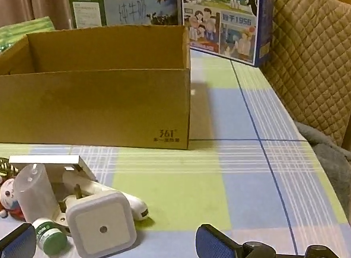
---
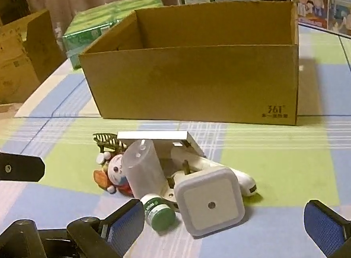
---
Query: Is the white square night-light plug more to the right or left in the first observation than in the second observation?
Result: left
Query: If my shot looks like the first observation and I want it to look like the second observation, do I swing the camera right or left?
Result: left
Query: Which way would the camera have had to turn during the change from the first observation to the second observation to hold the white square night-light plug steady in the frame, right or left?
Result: right
